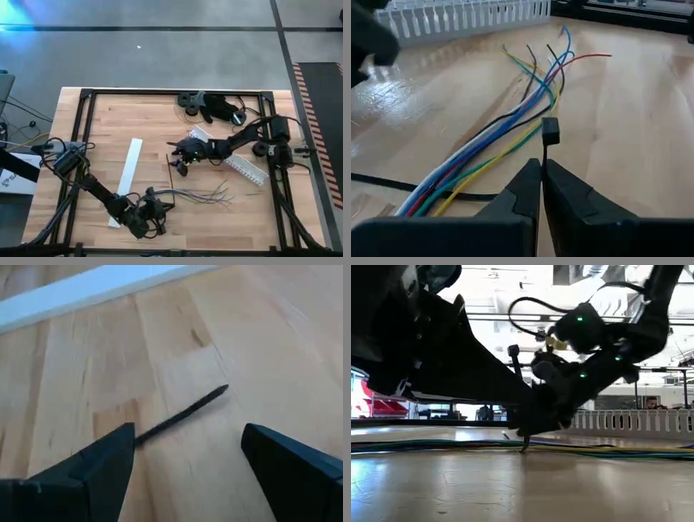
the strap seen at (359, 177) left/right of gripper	left
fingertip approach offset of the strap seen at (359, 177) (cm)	4.5
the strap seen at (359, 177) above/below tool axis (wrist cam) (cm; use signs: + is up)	-3.1
